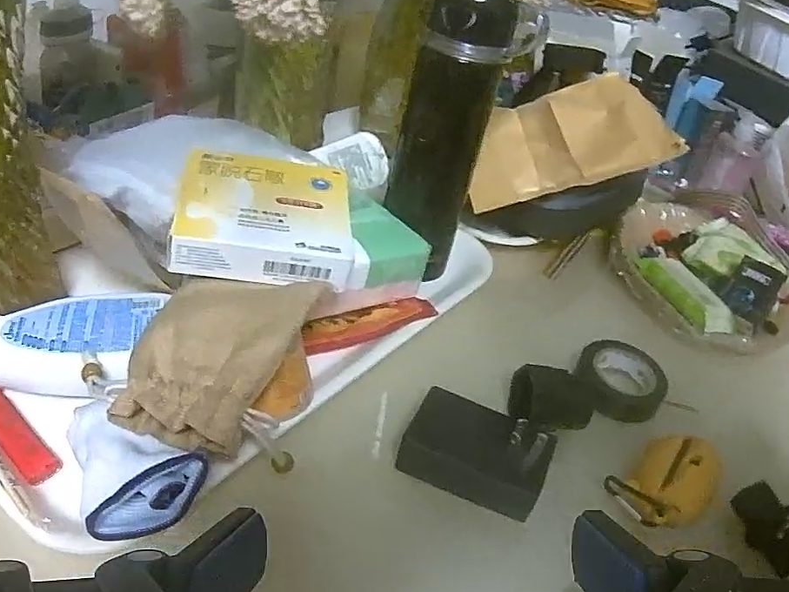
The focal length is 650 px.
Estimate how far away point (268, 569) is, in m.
0.319
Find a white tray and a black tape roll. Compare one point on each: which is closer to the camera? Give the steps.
White tray: at (56, 521), depth ≈ 28.9 cm
Black tape roll: at (625, 380), depth ≈ 48.2 cm
Comparison: 28.9 < 48.2
Closer: white tray
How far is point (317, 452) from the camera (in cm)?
38.2
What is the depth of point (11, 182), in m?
0.330
